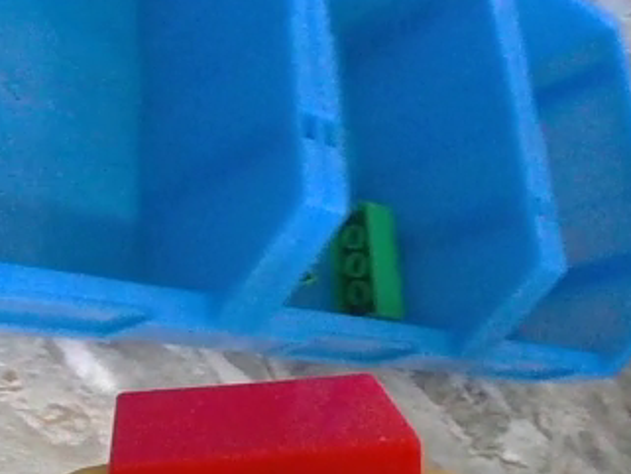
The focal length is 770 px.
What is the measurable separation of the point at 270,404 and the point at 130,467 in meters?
0.019

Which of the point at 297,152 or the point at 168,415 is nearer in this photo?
the point at 168,415

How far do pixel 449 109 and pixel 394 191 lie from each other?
56mm

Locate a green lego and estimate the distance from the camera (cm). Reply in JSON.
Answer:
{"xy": [366, 262], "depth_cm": 41.7}

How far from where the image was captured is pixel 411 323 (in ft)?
1.387

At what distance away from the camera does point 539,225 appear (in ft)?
1.260

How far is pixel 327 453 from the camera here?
7.6 centimetres

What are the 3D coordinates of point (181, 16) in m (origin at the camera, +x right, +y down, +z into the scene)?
(-0.064, -0.105, 0.363)

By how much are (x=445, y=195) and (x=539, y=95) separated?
0.623 feet

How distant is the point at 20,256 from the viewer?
30.9 centimetres

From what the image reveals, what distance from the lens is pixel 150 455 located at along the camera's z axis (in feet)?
0.243

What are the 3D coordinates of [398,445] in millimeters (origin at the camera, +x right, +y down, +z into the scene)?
(8, 21, 78)

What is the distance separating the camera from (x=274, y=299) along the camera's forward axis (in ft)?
1.002

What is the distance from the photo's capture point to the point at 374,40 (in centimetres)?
48.5

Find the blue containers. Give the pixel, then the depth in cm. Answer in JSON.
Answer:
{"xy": [67, 290], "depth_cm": 26.3}

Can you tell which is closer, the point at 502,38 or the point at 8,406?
the point at 8,406

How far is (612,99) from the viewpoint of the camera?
0.532m

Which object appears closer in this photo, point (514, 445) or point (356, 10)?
point (356, 10)

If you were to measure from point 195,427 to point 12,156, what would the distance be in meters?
0.271
